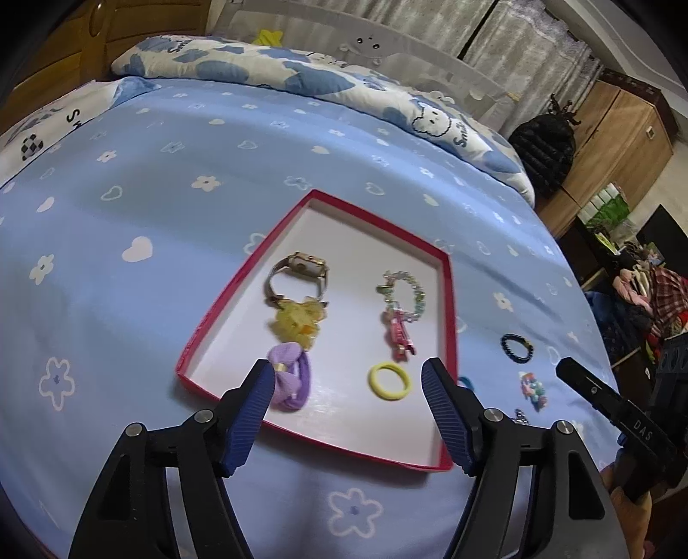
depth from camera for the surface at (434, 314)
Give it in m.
around 0.306 m
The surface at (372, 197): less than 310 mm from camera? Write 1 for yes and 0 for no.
0
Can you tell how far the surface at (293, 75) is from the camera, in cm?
around 68.1 cm
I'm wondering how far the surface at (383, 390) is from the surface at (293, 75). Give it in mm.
around 999 mm
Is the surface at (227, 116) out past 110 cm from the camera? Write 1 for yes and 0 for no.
0
